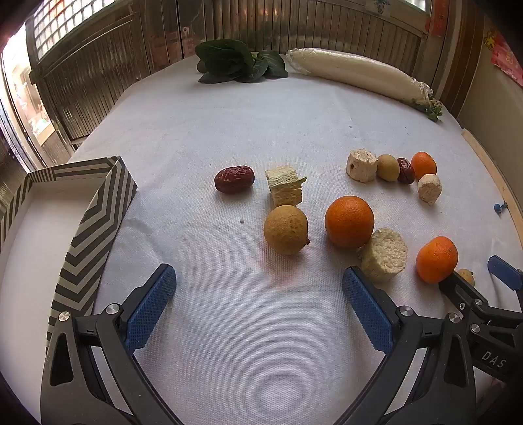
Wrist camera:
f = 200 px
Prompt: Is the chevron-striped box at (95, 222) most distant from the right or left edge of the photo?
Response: Right

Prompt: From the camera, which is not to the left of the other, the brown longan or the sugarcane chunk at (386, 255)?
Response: The sugarcane chunk

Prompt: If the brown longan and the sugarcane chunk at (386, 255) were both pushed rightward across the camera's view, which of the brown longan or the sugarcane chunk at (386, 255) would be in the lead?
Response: The sugarcane chunk

